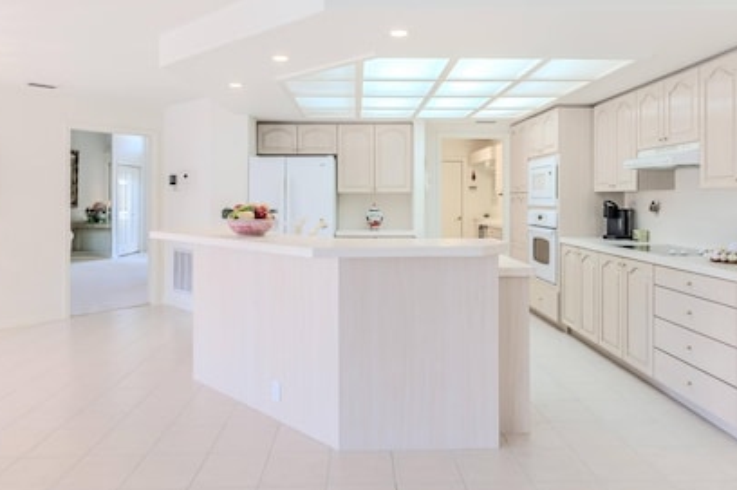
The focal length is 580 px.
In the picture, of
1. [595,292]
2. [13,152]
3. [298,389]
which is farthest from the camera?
[13,152]

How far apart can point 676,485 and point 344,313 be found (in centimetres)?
176

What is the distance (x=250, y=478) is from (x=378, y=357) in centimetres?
83

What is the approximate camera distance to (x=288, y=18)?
293cm

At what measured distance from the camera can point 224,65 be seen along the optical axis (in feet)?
12.9

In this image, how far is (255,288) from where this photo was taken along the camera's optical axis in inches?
146

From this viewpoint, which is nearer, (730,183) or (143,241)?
(730,183)

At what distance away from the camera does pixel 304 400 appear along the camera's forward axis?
11.0 feet

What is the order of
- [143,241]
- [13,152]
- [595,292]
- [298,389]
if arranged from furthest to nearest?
[143,241]
[13,152]
[595,292]
[298,389]

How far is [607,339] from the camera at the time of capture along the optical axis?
4506mm

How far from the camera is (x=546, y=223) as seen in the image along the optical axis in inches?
223

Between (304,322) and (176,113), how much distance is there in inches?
171

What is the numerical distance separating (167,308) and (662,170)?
5.44m

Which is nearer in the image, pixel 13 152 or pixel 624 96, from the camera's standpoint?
pixel 624 96

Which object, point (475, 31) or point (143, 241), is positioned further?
point (143, 241)

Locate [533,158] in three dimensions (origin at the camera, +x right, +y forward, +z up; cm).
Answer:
(178, 604, 93)

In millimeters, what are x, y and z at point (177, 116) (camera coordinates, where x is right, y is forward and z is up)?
(-2171, 6704, 1483)

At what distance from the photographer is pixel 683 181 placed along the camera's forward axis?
4.47 metres

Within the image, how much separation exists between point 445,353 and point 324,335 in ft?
2.15

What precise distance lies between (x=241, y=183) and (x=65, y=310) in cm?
226

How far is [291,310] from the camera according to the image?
11.2 feet

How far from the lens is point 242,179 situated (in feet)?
20.8

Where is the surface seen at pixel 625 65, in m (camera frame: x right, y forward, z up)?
(1.79, 3.82, 1.24)
